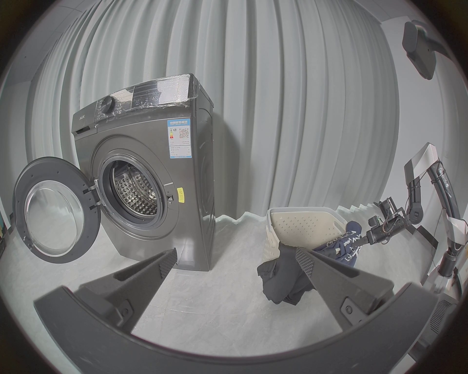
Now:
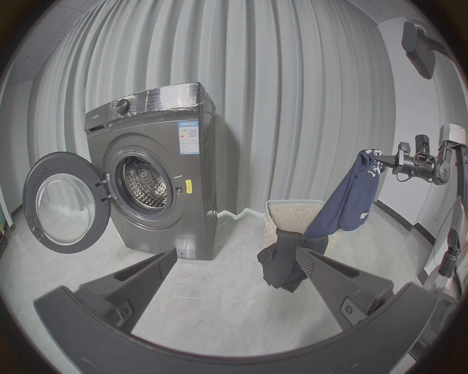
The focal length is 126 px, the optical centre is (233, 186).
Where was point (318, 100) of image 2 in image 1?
[323, 99]
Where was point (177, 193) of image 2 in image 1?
[169, 202]
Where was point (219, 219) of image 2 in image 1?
[217, 224]
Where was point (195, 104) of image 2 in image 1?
[186, 98]
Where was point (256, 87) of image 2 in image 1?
[257, 84]
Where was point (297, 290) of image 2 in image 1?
[300, 303]
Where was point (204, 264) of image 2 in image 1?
[201, 275]
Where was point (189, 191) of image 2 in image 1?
[182, 200]
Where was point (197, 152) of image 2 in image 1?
[188, 155]
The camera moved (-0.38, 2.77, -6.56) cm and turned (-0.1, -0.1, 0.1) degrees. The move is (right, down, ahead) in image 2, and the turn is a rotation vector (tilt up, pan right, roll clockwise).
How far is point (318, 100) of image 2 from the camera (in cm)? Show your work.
Match in image 1: (323, 99)
Lens distortion: too large to triangulate
Depth by eye ~ 73.9 cm
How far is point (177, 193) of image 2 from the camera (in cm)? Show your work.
Match in image 1: (169, 202)
Lens distortion: too large to triangulate
Depth by eye ~ 49.4 cm
